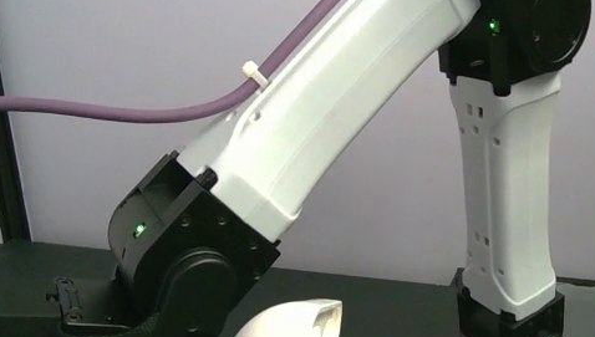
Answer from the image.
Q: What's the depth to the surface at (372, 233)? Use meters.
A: 0.80 m, roughly.
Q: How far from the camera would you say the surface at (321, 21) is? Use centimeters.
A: It's about 29 cm away.
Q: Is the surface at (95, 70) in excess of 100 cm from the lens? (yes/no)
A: No
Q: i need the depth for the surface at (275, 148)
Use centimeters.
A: Estimated at 27 cm.
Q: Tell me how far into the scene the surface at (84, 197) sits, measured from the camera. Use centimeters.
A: The camera is 91 cm from the surface at (84, 197).
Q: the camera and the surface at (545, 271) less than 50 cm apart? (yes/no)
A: Yes
